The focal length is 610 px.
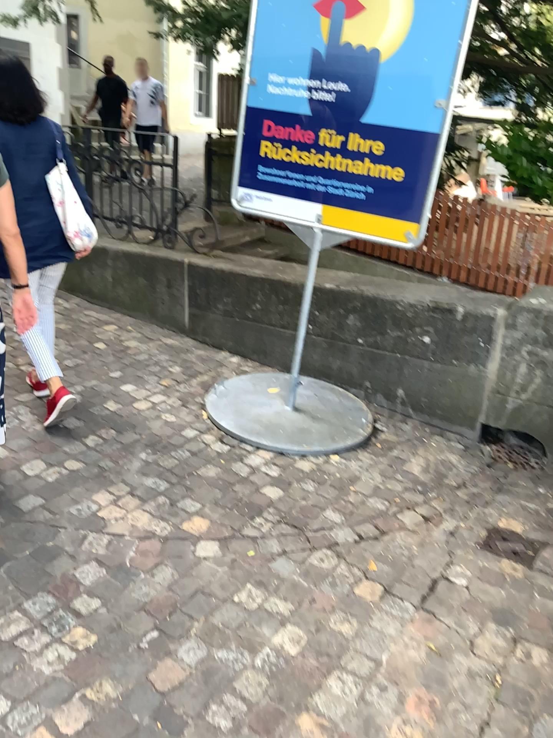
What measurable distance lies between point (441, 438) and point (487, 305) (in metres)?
0.76

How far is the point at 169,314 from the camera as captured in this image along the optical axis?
4.39 metres

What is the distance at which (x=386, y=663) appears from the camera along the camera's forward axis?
1825mm

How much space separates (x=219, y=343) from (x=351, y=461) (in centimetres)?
154

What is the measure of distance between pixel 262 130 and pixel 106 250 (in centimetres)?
190

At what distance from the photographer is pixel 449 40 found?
2561 mm

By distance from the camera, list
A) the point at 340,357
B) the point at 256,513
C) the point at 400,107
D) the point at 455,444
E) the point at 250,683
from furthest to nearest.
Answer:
the point at 340,357 → the point at 455,444 → the point at 400,107 → the point at 256,513 → the point at 250,683

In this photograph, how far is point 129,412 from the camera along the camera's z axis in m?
3.20

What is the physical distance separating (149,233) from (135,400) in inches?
66.6

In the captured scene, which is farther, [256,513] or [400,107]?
[400,107]

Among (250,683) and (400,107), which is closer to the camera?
(250,683)

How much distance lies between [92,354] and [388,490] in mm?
2049

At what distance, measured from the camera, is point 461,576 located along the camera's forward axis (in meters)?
2.24

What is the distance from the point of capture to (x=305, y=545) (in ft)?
7.73

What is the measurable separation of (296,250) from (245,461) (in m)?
1.78

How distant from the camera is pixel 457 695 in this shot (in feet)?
5.70

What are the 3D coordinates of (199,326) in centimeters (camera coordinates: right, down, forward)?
(-53, -24, 428)

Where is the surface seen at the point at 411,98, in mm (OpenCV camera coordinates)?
(600, -1155, 2699)

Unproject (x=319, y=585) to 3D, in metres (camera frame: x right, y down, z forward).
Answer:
(0.15, 0.78, 2.14)

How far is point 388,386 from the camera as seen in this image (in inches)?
144

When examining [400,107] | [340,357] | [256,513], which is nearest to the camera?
[256,513]

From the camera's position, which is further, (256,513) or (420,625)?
(256,513)

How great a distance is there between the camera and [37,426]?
296 cm
